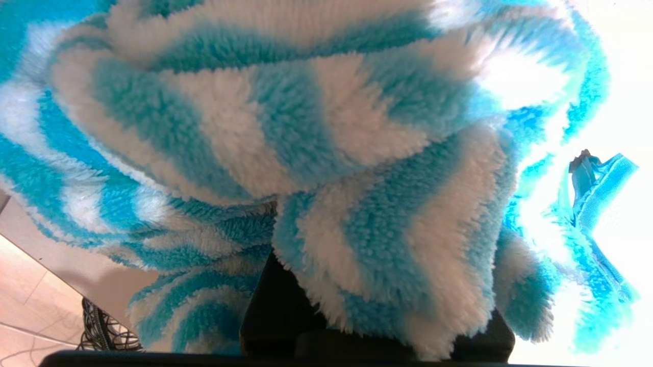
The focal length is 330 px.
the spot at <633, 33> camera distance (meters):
0.11
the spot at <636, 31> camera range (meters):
0.11
